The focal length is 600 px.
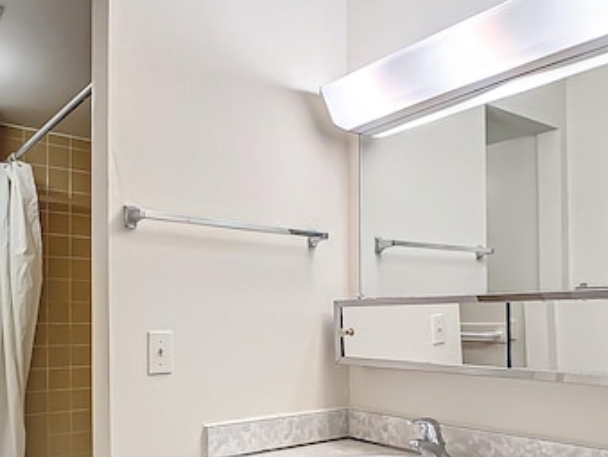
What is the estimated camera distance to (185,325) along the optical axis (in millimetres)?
1653

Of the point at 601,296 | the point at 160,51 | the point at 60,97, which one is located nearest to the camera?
the point at 601,296

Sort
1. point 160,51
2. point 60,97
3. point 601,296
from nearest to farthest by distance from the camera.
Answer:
1. point 601,296
2. point 160,51
3. point 60,97

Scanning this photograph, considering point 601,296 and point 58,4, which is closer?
point 601,296

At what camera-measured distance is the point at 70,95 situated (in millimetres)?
2740

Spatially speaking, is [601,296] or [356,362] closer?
[601,296]

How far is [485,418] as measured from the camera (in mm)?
1647

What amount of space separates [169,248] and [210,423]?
51cm

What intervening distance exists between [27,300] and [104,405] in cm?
136

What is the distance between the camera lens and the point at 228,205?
5.88 feet

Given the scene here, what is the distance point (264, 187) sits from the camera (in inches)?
74.1

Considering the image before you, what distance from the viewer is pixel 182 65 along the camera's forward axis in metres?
1.74

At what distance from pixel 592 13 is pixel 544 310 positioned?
69 cm

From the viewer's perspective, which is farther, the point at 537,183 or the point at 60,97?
the point at 60,97

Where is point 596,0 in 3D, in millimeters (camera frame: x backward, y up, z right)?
(-1404, 497, 645)

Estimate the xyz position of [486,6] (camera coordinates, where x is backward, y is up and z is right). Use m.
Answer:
(-1.78, 0.62, 0.51)

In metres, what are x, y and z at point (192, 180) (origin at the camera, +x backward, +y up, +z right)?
(-1.72, 0.13, -0.32)

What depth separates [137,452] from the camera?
1.52 m

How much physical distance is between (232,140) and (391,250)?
624 millimetres

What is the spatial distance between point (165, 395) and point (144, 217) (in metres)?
0.48

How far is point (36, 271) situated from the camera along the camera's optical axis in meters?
2.69

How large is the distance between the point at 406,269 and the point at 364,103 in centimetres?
54

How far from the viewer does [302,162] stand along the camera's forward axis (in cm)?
199
